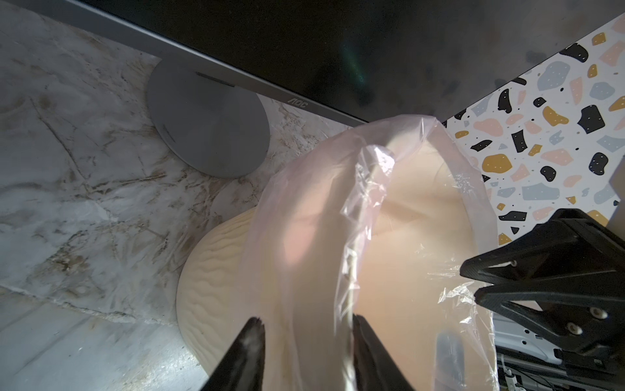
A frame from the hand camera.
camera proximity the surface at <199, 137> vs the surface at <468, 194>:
The surface at <468, 194>.
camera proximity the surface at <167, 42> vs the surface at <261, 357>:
The surface at <261, 357>.
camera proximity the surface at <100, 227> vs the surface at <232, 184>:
The surface at <100, 227>.
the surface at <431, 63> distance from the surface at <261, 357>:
28.0 cm.
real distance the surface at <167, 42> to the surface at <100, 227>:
22.0 cm.
